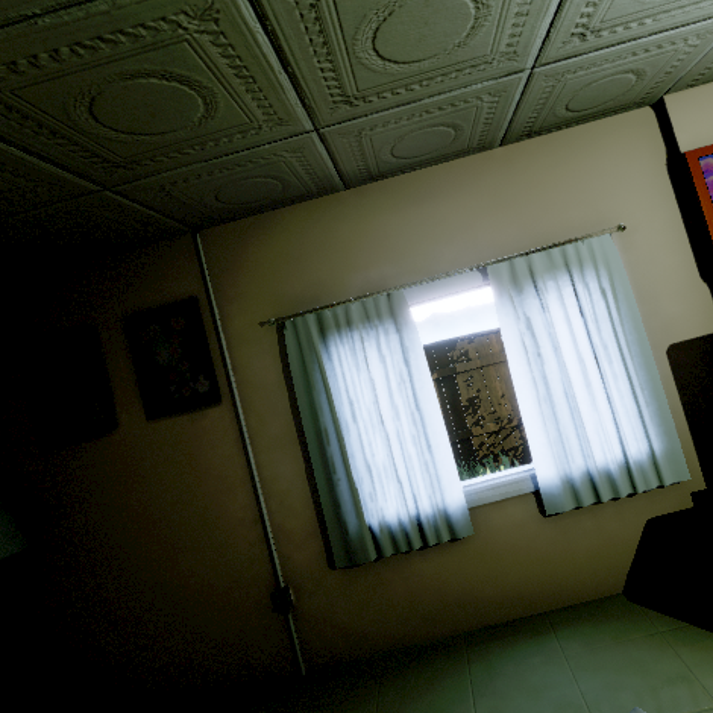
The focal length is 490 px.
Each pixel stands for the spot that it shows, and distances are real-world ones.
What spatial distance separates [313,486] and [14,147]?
2269 millimetres

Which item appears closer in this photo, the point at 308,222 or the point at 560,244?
the point at 560,244

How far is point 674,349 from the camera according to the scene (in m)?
2.80

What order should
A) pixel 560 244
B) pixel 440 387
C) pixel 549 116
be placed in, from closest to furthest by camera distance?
pixel 549 116 → pixel 560 244 → pixel 440 387

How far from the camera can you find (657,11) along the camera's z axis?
173 cm

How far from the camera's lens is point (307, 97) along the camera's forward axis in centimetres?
184

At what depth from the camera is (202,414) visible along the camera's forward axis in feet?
10.6

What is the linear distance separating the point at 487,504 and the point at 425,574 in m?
0.57

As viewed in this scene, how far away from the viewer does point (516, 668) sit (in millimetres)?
2623

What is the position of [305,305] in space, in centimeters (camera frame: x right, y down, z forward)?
(-31, -33, 310)

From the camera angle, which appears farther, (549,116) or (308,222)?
(308,222)

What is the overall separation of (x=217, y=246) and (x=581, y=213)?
231 cm

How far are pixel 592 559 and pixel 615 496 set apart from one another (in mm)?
405

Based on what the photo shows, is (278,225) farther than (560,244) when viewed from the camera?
Yes

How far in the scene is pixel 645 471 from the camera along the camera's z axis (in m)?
2.81

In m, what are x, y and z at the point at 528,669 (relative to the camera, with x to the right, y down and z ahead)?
(0.89, 1.59, 2.58)

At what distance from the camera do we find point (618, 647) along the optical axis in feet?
8.28

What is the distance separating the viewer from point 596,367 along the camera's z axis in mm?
2831

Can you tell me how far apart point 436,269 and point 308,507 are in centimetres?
168

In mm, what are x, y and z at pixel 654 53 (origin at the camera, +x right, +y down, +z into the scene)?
(1431, -1449, 2078)

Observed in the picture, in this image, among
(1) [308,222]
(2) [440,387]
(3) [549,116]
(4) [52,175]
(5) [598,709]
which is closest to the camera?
(4) [52,175]

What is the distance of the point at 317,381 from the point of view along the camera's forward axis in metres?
3.05

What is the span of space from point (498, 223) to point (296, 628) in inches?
110
